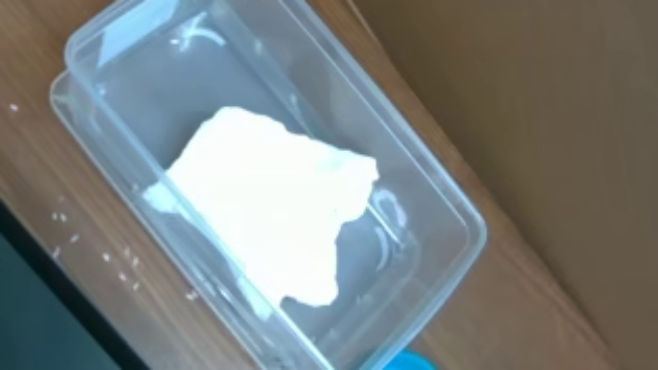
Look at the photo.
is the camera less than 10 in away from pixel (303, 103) No
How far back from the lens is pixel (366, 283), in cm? Maybe 61.4 cm.
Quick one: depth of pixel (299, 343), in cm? Looks like 48.4 cm.
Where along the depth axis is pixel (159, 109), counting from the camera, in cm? Somewhere near 56.4 cm.
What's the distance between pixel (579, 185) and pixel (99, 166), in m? ~0.423 m
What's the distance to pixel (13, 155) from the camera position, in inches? About 19.8 in from the camera.
